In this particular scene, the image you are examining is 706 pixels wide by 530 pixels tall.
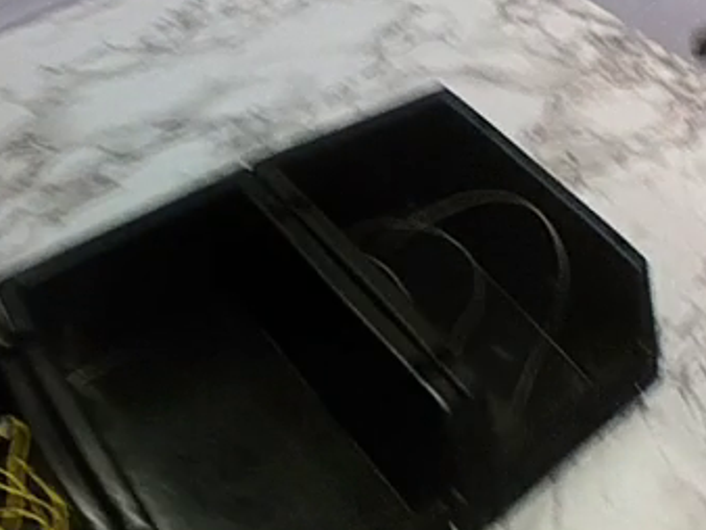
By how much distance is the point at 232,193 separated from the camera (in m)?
0.297

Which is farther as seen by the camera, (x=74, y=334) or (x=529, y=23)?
(x=529, y=23)

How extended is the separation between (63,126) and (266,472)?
0.270 meters

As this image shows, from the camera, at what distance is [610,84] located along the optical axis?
53.4cm

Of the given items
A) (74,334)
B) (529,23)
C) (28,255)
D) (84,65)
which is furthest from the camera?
(529,23)

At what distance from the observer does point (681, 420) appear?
1.116 feet

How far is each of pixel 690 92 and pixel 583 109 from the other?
5.10 inches

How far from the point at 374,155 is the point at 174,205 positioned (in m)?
0.112

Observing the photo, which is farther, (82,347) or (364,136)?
(364,136)

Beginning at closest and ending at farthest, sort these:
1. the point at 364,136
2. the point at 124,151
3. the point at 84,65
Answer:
the point at 364,136 < the point at 124,151 < the point at 84,65

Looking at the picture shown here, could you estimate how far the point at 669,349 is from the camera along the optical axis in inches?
14.56

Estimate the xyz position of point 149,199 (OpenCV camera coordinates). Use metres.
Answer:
(-0.115, -0.039, 0.391)

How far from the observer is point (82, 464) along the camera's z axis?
20.7cm

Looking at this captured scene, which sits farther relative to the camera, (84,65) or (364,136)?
(84,65)

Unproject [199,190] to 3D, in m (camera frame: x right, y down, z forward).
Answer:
(-0.064, -0.032, 0.290)

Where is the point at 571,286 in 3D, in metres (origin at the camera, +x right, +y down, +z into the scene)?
(0.106, 0.009, 0.331)

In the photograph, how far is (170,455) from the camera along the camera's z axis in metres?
0.292

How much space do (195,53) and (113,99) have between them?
0.248 ft

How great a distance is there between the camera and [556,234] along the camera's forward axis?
32.5 centimetres

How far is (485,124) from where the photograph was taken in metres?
0.342

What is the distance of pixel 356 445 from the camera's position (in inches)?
12.04

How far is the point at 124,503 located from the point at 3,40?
1.413ft

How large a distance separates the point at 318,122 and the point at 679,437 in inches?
11.32
